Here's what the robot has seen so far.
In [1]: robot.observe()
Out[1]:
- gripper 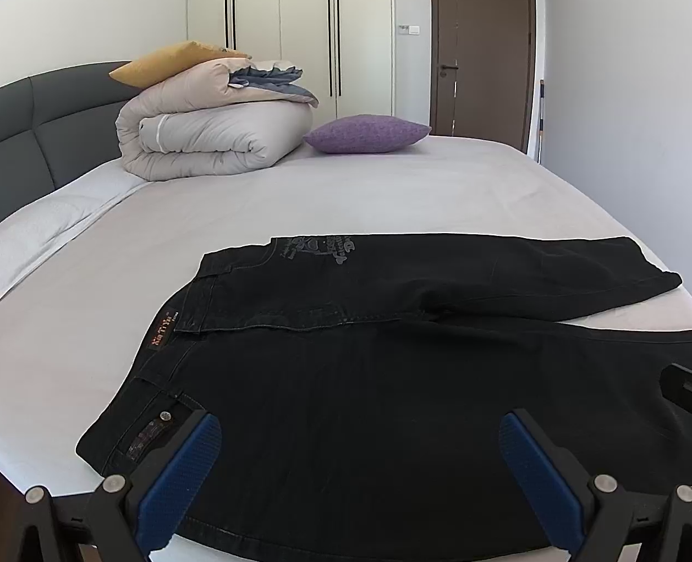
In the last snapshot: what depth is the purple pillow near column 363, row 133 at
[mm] 1048
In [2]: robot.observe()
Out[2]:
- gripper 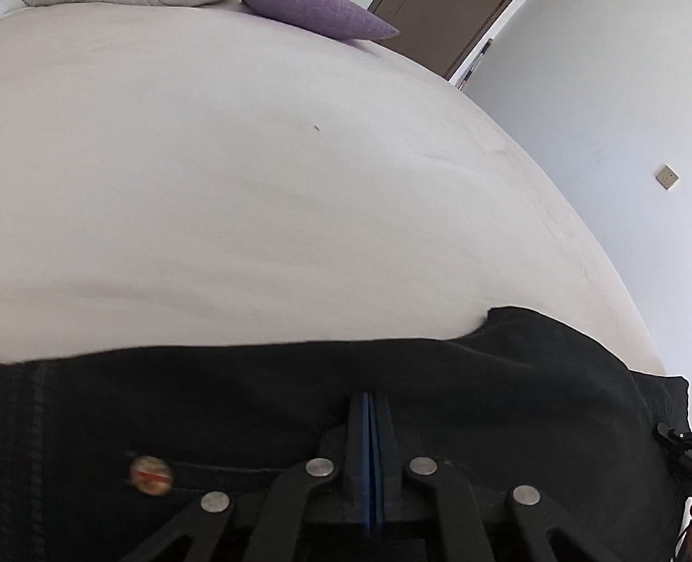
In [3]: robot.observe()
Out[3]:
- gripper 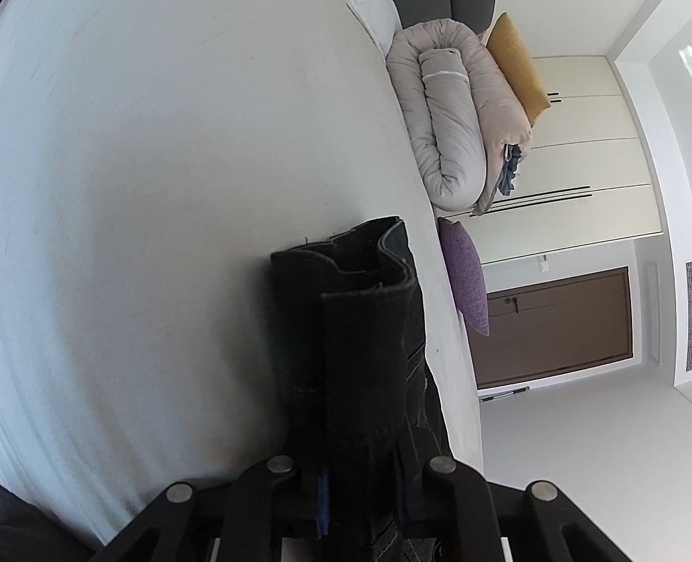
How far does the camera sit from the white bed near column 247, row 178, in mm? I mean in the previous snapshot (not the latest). 198
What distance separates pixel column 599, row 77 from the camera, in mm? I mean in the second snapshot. 1220
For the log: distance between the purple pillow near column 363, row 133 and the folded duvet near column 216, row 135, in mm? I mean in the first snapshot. 476
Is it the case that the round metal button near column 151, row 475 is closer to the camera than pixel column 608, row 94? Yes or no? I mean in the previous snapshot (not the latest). Yes
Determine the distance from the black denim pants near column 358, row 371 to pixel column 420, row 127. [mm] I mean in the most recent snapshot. 1011
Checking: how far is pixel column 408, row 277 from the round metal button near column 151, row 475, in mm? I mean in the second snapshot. 171
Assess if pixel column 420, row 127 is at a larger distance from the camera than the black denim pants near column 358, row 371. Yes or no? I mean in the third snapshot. Yes
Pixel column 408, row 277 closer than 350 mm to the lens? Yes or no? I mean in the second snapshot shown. Yes
